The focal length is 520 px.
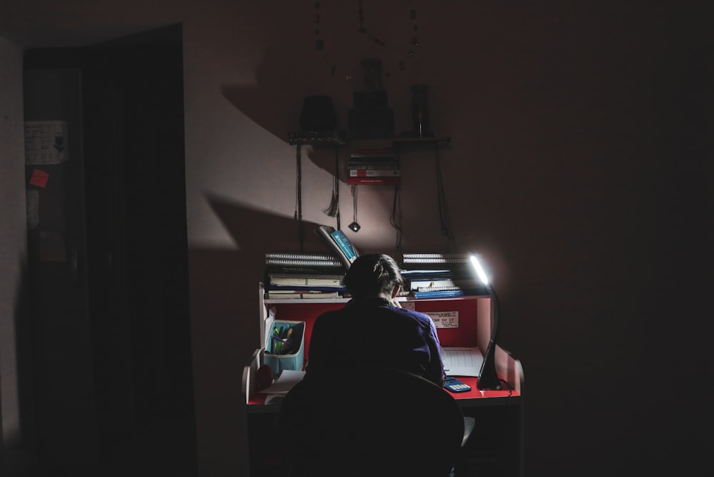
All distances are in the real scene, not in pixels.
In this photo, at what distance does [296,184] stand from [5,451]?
192cm

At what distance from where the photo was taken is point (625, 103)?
2.57 m

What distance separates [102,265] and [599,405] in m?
2.74

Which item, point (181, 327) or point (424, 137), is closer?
point (424, 137)

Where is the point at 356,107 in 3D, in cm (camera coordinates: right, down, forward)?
(0, -64, 255)

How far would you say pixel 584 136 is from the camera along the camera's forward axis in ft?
8.45

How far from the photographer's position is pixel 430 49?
2551mm

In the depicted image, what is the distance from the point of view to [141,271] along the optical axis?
3.09m

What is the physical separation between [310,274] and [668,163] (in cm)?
185

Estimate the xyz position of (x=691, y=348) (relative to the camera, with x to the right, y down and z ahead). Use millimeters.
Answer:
(1682, 553, 2621)

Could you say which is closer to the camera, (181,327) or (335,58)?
(335,58)

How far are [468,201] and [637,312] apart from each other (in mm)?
1029

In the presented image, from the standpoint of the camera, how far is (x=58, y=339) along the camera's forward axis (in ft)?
8.99

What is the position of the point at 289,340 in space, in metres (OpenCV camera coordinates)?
(-0.30, 0.45, 2.32)

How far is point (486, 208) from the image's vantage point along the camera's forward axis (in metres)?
2.58

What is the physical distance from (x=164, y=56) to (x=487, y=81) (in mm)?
1804

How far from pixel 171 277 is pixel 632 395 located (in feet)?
8.57

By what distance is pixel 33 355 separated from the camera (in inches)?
107

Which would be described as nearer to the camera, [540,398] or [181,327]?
[540,398]

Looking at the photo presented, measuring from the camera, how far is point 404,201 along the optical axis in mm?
2580

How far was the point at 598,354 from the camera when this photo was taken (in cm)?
262
